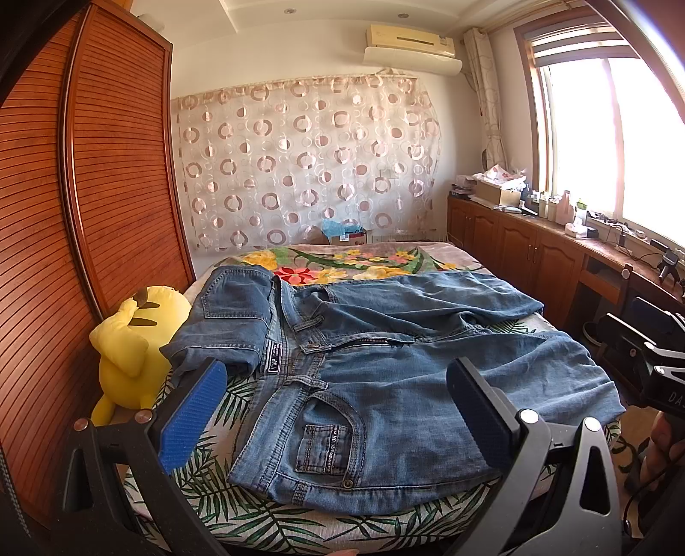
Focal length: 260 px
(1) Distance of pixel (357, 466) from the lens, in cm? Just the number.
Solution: 20.1
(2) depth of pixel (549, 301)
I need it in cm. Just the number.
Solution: 121.4
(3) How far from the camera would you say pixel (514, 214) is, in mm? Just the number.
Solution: 1492
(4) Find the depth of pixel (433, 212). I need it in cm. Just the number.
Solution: 219.9
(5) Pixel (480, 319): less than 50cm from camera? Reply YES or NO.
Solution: YES
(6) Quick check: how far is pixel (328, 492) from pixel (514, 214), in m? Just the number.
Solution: 1.934
